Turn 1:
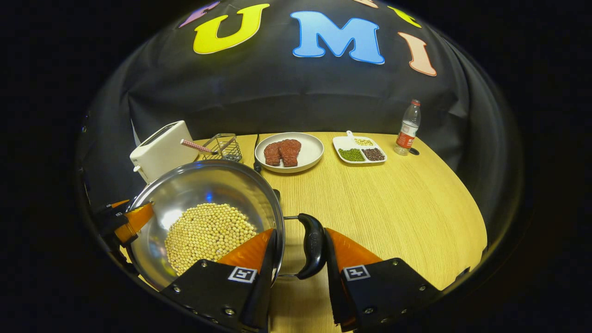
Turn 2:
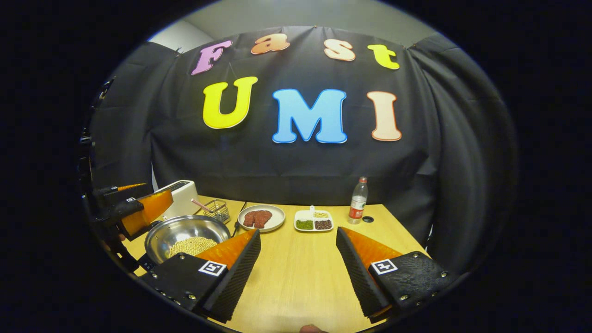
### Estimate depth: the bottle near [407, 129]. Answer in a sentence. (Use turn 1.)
Relative to the camera, the bottle near [407, 129] sits at a depth of 38.2 cm.

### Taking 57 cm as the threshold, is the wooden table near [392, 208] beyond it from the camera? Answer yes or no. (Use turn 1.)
No.

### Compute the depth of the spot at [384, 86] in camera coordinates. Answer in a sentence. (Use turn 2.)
The distance from the camera to the spot at [384, 86] comes out to 58.6 cm.

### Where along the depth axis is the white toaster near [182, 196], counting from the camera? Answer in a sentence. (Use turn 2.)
From where the picture was taken, the white toaster near [182, 196] is about 49.6 cm away.

